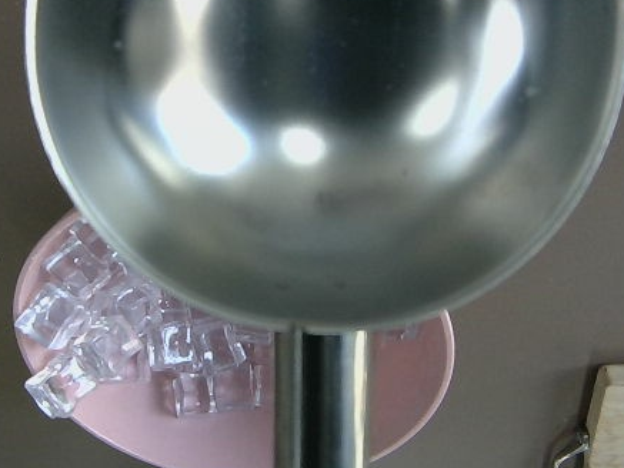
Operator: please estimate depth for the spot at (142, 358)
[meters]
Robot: Approximately 0.350 m.
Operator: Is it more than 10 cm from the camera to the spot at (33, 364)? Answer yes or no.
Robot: Yes
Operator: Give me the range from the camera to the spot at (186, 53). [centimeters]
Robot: 10.8 cm, roughly.
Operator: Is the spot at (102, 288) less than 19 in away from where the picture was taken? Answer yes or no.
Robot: Yes
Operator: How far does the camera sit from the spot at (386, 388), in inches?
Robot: Close to 13.9 in.
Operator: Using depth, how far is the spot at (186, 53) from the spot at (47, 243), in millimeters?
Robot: ~187 mm
